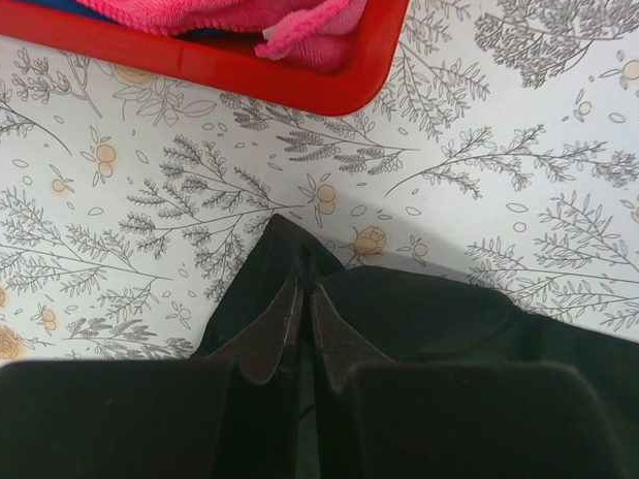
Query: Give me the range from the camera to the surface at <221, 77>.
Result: 14.9 cm.
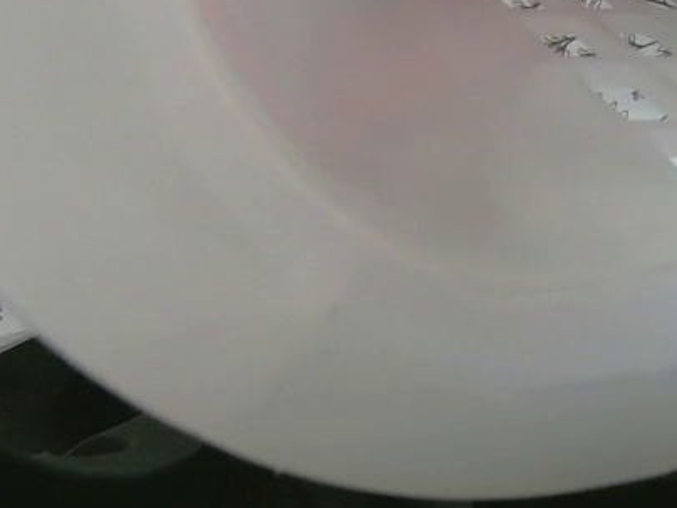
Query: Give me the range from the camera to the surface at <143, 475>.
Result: 5.6 cm.
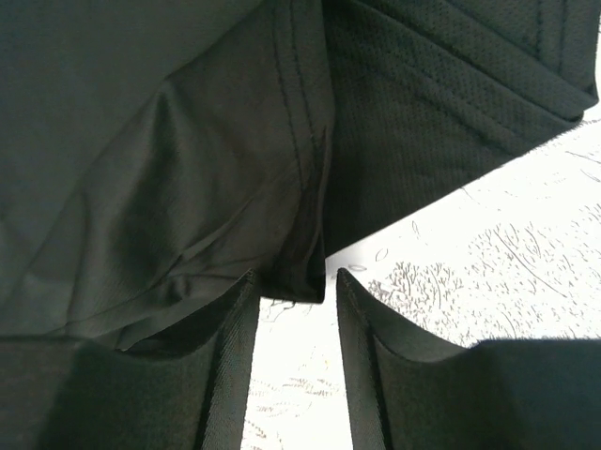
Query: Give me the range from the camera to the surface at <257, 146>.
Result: 13.2 cm.
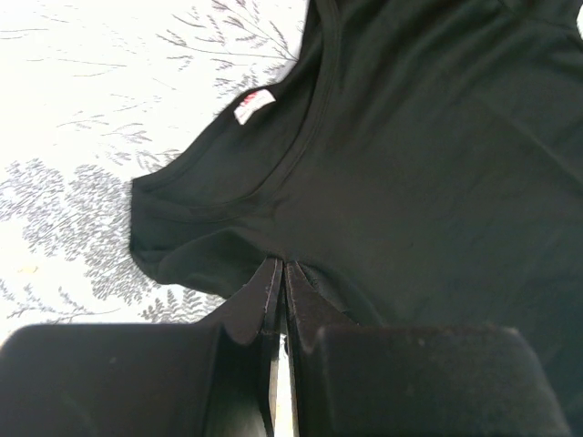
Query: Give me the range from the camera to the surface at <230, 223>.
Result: 29.0 cm.
